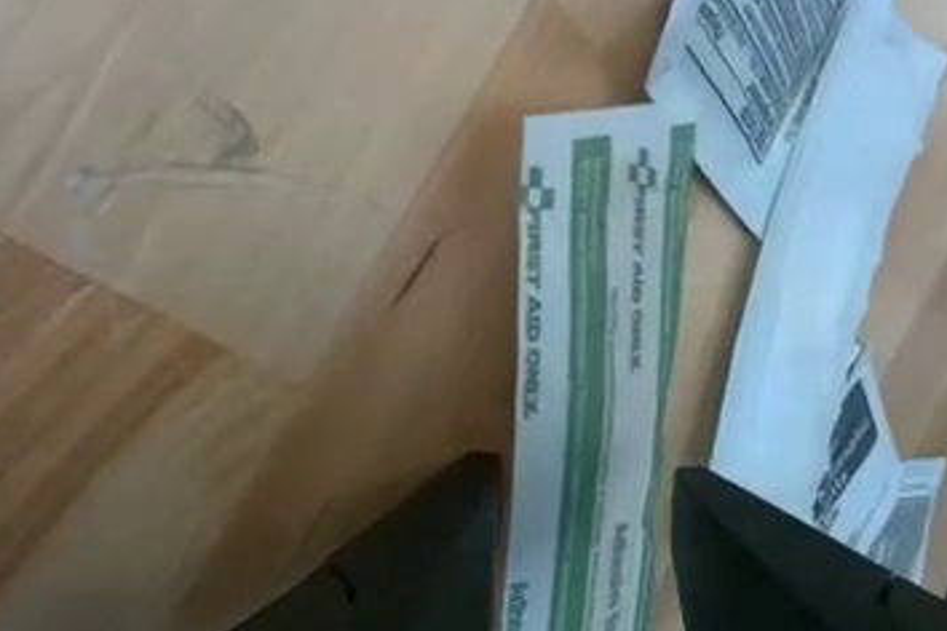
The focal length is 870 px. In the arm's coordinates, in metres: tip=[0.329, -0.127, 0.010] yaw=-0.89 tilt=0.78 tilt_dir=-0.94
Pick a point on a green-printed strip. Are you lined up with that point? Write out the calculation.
Green-printed strip: at (587, 276)
Where the gripper would land if lowered vertically: (545, 490)
Gap right in the picture ~ 0.006 m
Gap up in the picture ~ 0.028 m
Picture right, in the arm's axes = (cos(yaw), sin(yaw)) = (cos(-0.89), sin(-0.89)) = (0.629, -0.777)
Picture up, in the arm's axes = (-sin(yaw), cos(yaw)) = (0.777, 0.629)
Move = gap right * picture right + gap up * picture up = 0.006 * (0.629, -0.777) + 0.028 * (0.777, 0.629) = (0.026, 0.013) m
New position = tip + move = (0.329, -0.127) + (0.026, 0.013) = (0.355, -0.114) m
Length of the move = sqrt(0.026**2 + 0.013**2) = 0.029 m
Lined up (within 0.02 m)? 0.029 >= 0.02, so no
